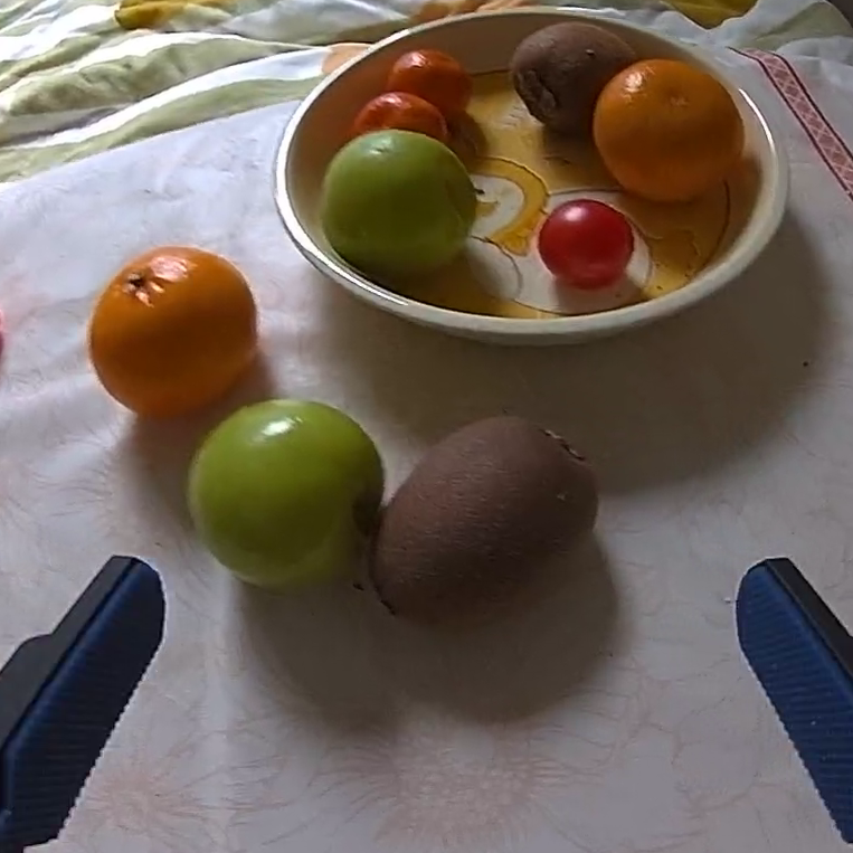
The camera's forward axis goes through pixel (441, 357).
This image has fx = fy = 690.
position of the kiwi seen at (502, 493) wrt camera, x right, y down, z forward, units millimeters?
(14, 31, 170)
